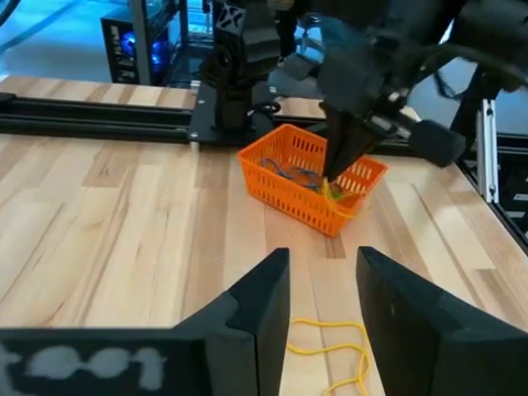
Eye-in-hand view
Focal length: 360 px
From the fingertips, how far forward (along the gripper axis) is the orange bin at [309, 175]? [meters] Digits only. 0.373
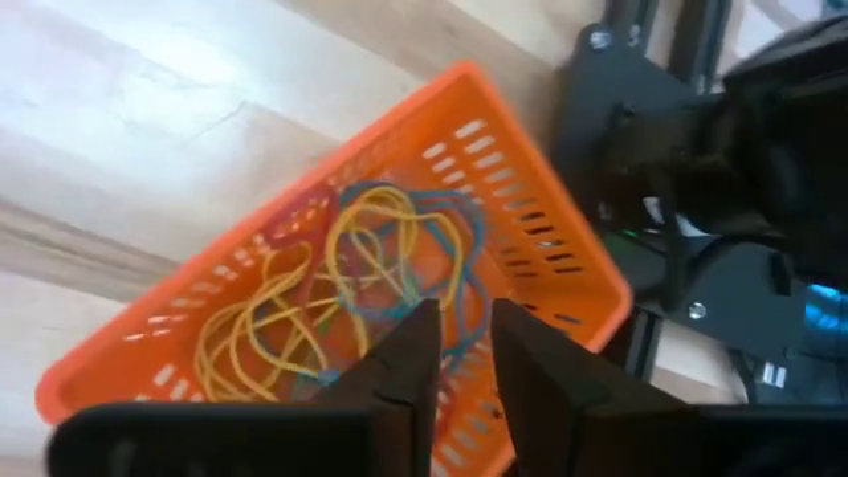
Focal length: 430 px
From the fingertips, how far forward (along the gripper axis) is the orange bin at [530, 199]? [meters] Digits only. 0.066
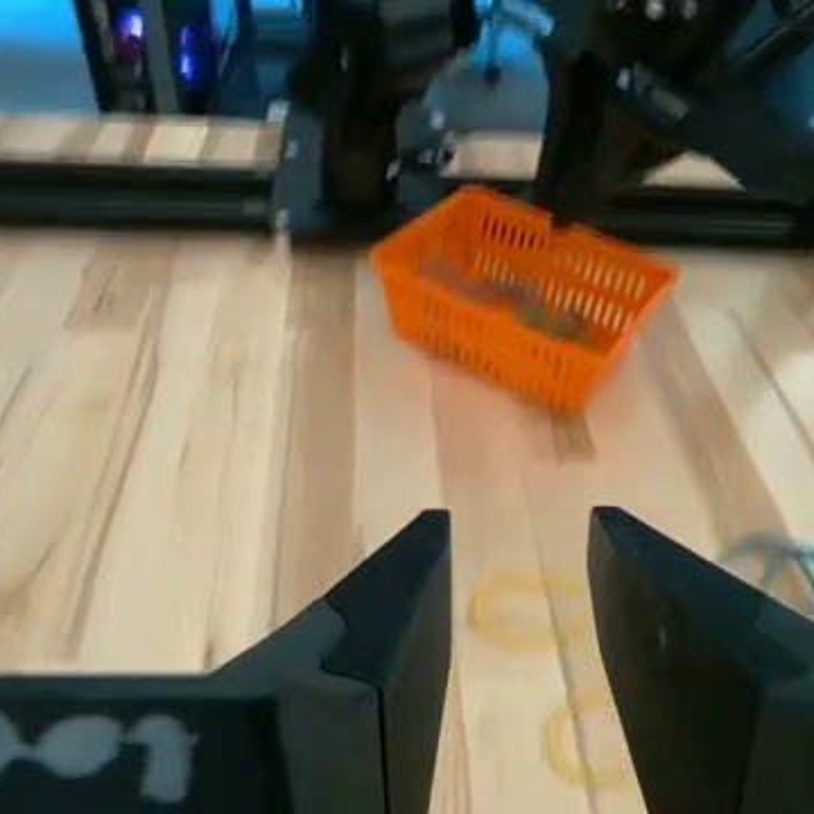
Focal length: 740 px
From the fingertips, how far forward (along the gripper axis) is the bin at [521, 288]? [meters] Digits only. 0.402
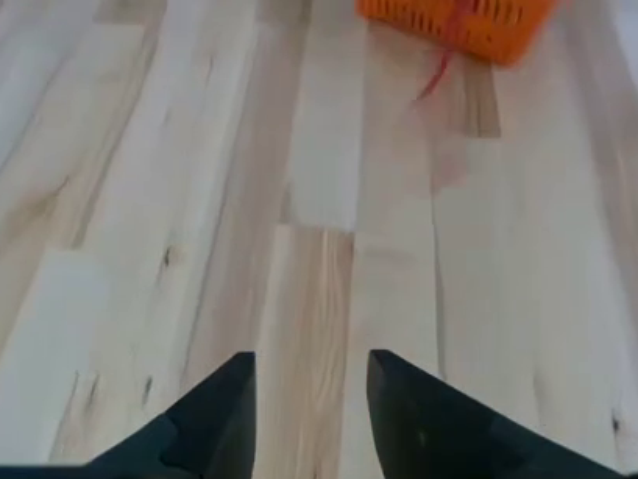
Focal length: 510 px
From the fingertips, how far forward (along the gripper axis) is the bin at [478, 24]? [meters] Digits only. 0.278
